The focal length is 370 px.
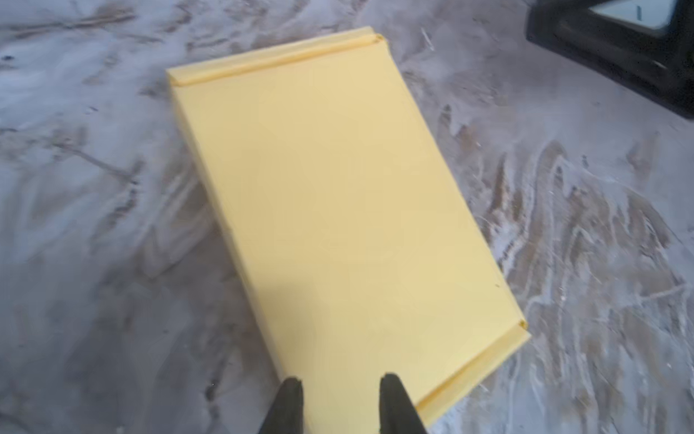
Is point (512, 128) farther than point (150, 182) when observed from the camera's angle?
Yes

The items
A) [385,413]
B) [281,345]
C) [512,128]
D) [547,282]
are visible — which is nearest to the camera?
[385,413]

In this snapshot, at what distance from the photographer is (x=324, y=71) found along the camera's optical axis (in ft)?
0.540

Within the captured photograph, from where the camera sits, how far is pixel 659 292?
27.4 centimetres

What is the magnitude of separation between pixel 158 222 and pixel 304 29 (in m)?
0.133

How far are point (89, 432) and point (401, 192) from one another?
0.147m

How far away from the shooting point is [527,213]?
24.6 cm

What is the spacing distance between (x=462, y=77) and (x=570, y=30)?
0.091 m

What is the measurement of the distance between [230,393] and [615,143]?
0.319 meters

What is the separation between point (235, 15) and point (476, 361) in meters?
0.203

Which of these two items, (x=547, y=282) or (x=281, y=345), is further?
(x=547, y=282)

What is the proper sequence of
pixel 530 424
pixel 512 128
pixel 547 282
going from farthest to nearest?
pixel 512 128 → pixel 547 282 → pixel 530 424

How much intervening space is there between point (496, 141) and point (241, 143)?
180mm

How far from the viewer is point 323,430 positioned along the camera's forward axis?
131 mm

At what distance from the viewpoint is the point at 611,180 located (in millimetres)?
285

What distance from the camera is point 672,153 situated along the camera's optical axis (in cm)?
32.3

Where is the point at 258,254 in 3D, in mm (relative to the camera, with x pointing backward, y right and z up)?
(-137, -32, -12)

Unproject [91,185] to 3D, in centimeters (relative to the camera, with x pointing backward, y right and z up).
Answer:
(-16.0, -11.1, 1.3)

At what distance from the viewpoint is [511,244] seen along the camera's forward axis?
9.27 inches

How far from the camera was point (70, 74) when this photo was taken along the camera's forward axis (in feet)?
0.546

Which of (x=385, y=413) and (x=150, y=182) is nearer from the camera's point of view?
(x=385, y=413)

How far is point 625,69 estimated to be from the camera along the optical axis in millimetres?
162

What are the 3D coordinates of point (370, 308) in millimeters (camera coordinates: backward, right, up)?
(-146, 9, -32)
